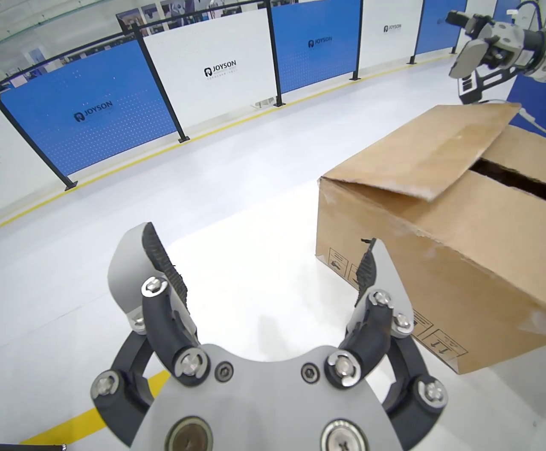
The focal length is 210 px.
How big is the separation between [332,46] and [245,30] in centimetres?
129.6

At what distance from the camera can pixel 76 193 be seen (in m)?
2.067

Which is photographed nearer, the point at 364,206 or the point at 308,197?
the point at 364,206

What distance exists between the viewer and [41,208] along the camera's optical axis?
2.000 meters

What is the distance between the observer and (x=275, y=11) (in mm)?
2157

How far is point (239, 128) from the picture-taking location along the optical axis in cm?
247.3

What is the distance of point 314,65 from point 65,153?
127.47 inches

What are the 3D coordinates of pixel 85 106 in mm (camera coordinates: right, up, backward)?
(-1820, 1247, -1918)

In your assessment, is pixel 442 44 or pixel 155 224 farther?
pixel 442 44

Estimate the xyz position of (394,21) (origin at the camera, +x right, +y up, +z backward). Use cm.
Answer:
(196.7, 316.3, -280.2)

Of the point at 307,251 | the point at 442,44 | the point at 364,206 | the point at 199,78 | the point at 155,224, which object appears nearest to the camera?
the point at 364,206

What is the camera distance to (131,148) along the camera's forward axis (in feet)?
7.690

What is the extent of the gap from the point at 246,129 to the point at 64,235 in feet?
6.842

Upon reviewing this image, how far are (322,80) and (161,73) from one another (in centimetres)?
216.3

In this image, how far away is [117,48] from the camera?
177.4 cm

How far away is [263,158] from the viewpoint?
6.276 feet

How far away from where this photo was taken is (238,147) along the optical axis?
6.994 ft

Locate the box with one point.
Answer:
(448,238)
